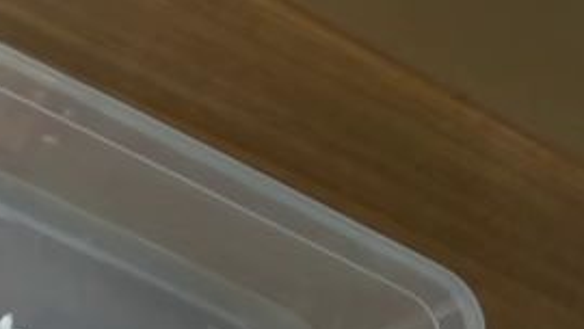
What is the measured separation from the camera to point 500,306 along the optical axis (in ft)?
1.264

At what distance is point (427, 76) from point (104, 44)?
0.190 metres

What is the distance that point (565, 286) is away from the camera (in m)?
0.410

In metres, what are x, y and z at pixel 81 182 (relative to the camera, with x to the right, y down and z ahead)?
(-0.081, 0.007, 0.262)

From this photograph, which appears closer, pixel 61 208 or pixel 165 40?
pixel 61 208

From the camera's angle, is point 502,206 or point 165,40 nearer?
point 165,40

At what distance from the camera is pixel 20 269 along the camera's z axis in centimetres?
27.9

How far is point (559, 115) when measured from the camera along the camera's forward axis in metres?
0.437

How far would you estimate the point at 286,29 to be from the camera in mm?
410

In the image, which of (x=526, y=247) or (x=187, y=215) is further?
(x=526, y=247)

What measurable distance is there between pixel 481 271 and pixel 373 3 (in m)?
0.154

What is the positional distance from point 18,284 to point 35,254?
15 mm

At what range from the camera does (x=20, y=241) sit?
0.284 meters

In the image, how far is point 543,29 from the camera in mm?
393

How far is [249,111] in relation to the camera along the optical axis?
1.228 ft

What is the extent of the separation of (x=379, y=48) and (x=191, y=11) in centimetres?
11.3

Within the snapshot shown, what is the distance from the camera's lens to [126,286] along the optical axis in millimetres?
297

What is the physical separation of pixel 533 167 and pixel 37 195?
0.288 m

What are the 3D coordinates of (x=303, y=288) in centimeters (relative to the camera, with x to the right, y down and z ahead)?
(0.4, 4.8, 27.6)

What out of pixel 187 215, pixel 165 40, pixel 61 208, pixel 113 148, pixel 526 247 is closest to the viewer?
pixel 113 148

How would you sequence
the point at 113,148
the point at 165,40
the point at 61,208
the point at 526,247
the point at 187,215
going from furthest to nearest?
the point at 526,247 > the point at 165,40 > the point at 61,208 > the point at 187,215 > the point at 113,148

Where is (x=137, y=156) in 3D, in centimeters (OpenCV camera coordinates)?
(-5.2, -0.3, 23.2)

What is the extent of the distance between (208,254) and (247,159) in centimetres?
8.7
